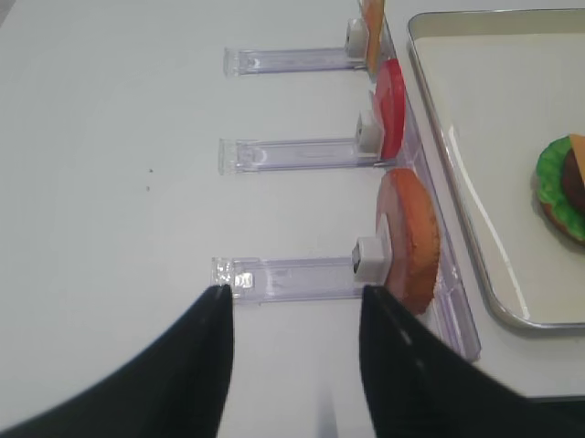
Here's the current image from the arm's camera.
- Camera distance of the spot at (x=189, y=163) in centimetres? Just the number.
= 41.0
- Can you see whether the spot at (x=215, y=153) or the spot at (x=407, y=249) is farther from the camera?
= spot at (x=215, y=153)
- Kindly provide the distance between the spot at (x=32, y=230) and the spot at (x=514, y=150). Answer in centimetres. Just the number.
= 42.3
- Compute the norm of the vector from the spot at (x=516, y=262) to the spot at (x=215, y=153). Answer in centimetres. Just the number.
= 27.0
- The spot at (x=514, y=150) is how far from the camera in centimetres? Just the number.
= 41.2
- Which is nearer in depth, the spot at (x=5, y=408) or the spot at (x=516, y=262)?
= spot at (x=5, y=408)
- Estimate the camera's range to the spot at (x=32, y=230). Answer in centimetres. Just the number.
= 37.1
